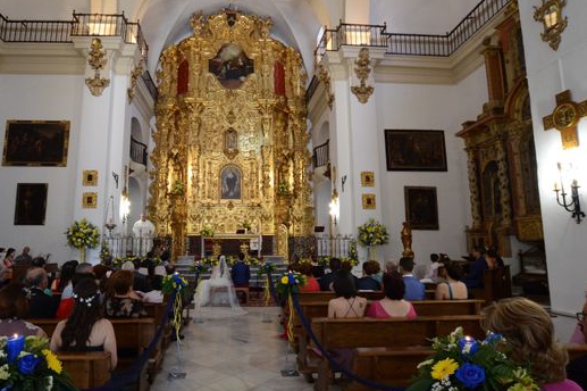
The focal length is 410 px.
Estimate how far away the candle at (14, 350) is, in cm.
176.5
